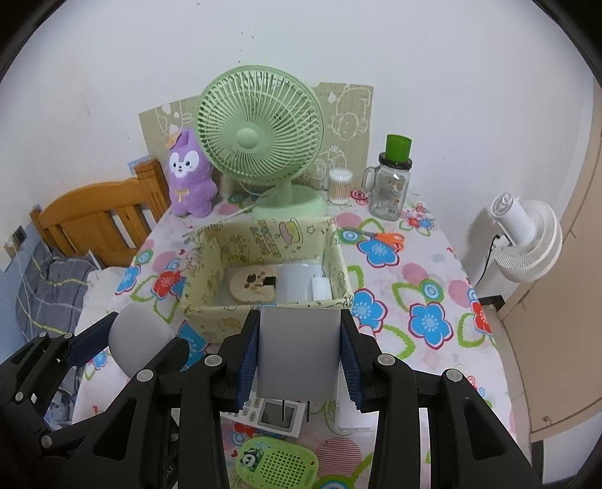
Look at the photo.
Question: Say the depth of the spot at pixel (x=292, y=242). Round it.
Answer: ~37 cm

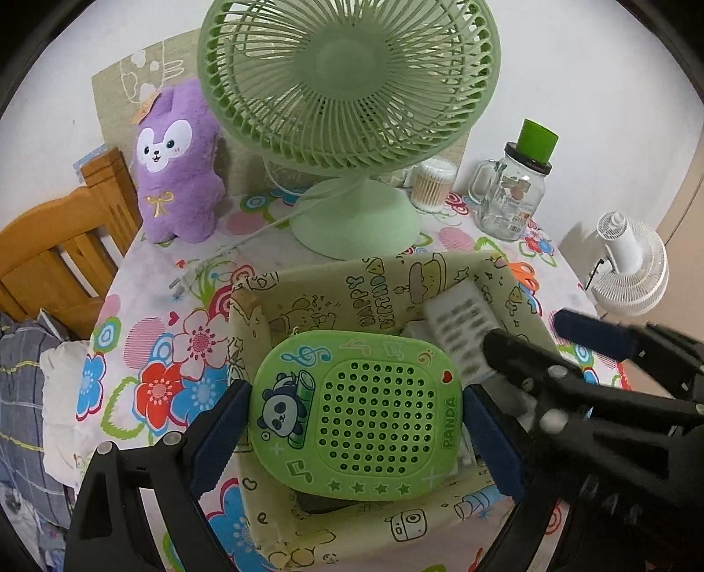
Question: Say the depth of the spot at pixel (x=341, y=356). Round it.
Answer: ~11 cm

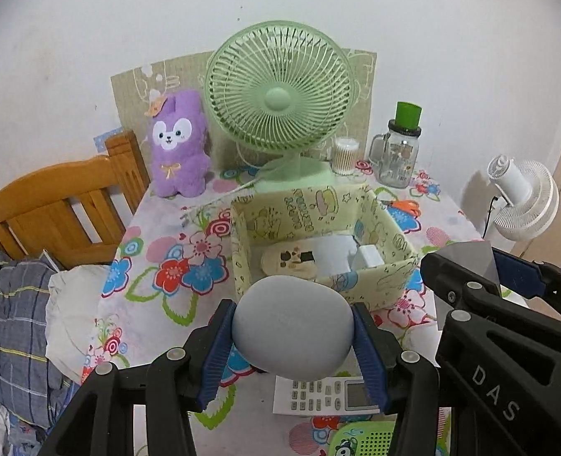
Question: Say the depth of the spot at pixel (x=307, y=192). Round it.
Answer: ~35 cm

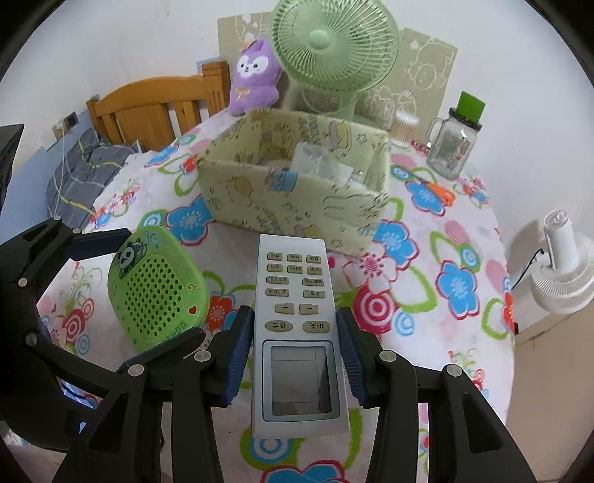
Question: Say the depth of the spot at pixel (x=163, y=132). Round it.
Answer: ~71 cm

